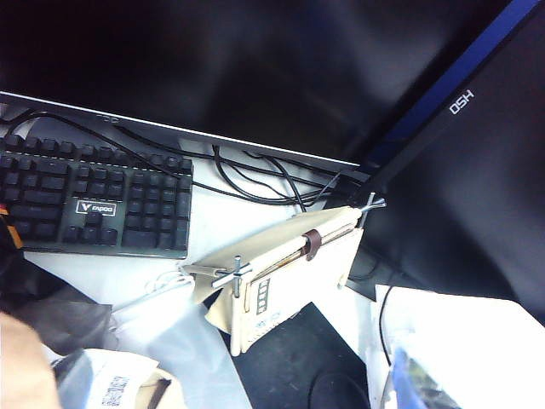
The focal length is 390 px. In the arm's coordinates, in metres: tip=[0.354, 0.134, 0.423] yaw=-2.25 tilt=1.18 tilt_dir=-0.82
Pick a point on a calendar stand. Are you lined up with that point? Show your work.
Calendar stand: pixel (289, 273)
Spot straight below the gripper: below the picture
Error right in the picture ≈ 0.116 m
Error up in the picture ≈ 0.160 m
Picture right, in the arm's axes = (cos(yaw), sin(yaw)) = (cos(-2.25), sin(-2.25)) = (-0.628, -0.778)
Picture up, in the arm's axes = (-sin(yaw), cos(yaw)) = (0.778, -0.628)
Move = error right × picture right + error up × picture up = 0.116 × (-0.628, -0.778) + 0.160 × (0.778, -0.628) = (0.052, -0.191) m
New position = tip + move = (0.354, 0.134) + (0.052, -0.191) = (0.406, -0.057) m
Distance to move = √(0.052² + (-0.191)²) = 0.198 m
Lined up (within 0.02 m)? 0.198 ≥ 0.02, so no
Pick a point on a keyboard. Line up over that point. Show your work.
Keyboard: pixel (93, 205)
Spot straight below the gripper: below the picture
Error right in the picture ≈ -0.115 m
Error up in the picture ≈ 0.236 m
Picture right, in the arm's axes = (cos(yaw), sin(yaw)) = (cos(-2.25), sin(-2.25)) = (-0.628, -0.778)
Picture up, in the arm's axes = (-sin(yaw), cos(yaw)) = (0.778, -0.628)
Move = error right × picture right + error up × picture up = -0.115 × (-0.628, -0.778) + 0.236 × (0.778, -0.628) = (0.256, -0.059) m
New position = tip + move = (0.354, 0.134) + (0.256, -0.059) = (0.610, 0.075) m
Distance to move = √(0.256² + (-0.059)²) = 0.263 m
Lined up already (within 0.02 m)? 0.263 ≥ 0.02, so no
